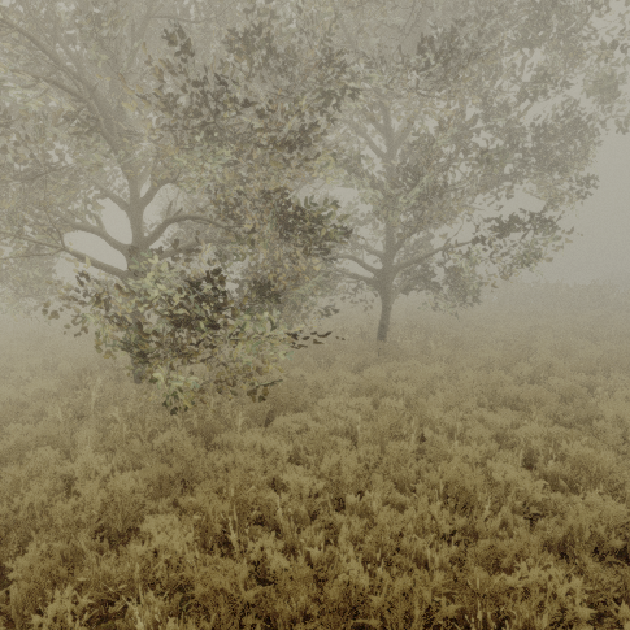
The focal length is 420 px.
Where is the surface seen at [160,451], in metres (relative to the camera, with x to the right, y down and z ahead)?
(-2.59, 2.30, 6.64)

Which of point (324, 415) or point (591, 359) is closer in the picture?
point (324, 415)

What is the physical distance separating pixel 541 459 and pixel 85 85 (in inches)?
375

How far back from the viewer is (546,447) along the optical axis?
6449 mm

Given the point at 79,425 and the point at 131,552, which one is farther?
the point at 79,425

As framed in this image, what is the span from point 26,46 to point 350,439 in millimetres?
8592

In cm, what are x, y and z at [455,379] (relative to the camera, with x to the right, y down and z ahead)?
(345, 166, 1044)

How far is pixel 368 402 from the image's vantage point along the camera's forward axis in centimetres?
829

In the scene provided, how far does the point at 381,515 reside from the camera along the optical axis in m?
4.31

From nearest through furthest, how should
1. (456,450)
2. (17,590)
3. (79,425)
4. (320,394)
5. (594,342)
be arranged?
(17,590) < (456,450) < (79,425) < (320,394) < (594,342)

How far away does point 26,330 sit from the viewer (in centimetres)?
1479

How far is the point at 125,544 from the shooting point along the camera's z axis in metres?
4.44

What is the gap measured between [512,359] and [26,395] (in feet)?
39.9

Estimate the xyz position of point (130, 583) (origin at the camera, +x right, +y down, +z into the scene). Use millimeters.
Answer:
(-1782, 2604, 3712)

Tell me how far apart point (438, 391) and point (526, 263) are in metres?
4.13

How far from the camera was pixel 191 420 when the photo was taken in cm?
644

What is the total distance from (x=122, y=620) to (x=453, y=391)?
7600mm

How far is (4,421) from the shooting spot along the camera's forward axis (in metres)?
6.89

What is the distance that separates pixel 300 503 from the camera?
495 cm

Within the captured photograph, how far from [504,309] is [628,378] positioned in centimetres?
1304

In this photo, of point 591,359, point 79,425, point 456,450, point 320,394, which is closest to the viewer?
point 456,450

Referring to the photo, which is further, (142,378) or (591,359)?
(591,359)

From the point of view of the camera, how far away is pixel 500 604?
11.7 ft
